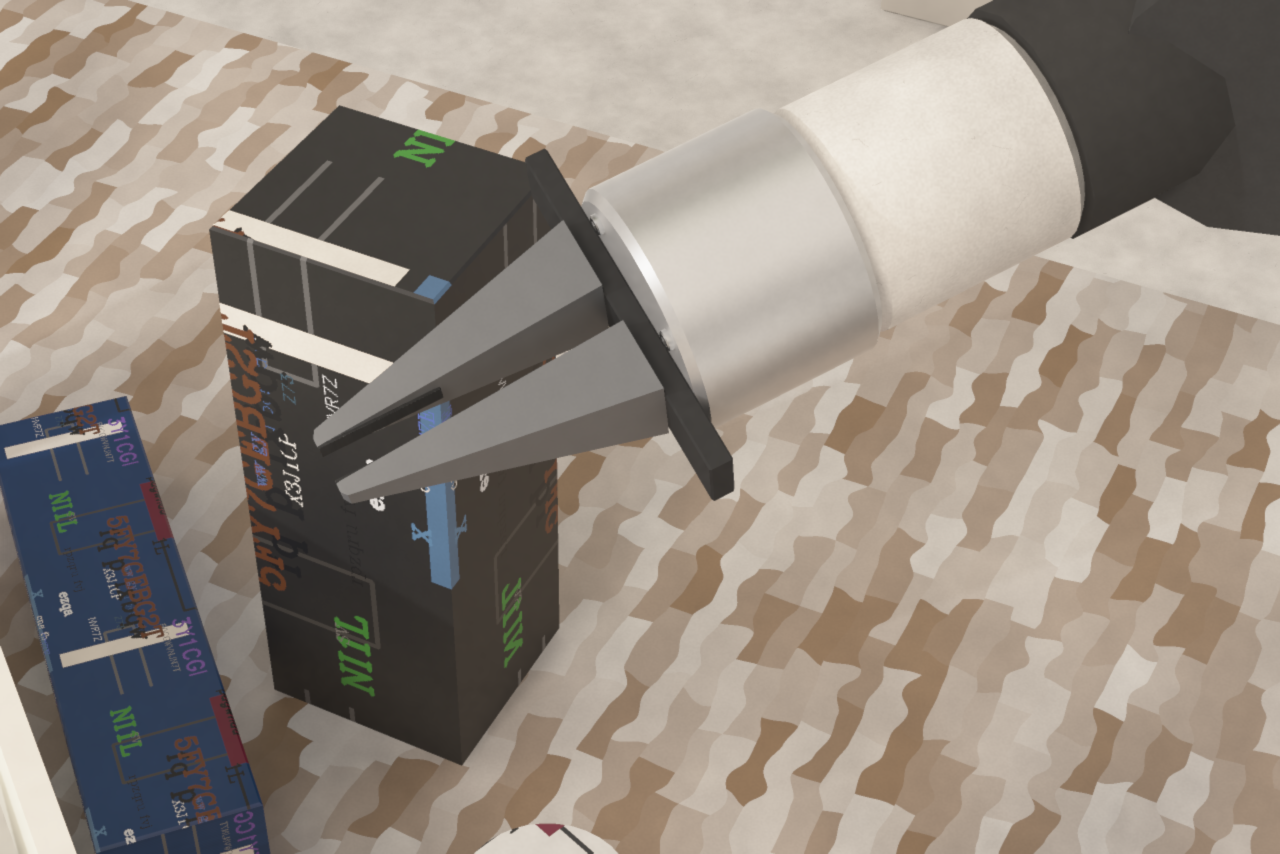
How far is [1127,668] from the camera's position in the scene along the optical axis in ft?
2.394

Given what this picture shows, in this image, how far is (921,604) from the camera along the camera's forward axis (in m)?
0.749

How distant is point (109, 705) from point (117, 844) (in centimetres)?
5.1

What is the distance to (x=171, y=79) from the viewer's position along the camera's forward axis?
96.9 centimetres

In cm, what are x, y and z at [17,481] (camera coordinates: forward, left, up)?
(73.1, 20.0, -1.7)

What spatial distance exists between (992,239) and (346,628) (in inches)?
9.92

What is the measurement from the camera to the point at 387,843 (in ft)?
2.213

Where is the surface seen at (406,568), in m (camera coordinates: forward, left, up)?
(0.646, 0.066, -0.040)

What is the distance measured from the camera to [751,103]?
2.156m

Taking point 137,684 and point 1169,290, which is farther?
point 1169,290

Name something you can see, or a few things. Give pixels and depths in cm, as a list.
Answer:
- box (305, 337): 60.4 cm

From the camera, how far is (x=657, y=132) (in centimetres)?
211.9

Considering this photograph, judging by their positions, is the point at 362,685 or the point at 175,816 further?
the point at 362,685

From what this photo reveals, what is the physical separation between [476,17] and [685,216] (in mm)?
1802

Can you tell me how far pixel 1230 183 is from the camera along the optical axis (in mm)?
541

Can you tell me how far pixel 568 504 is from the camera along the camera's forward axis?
2.565ft

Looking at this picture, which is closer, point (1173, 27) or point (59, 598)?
point (1173, 27)

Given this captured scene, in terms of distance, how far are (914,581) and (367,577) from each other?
0.646 ft
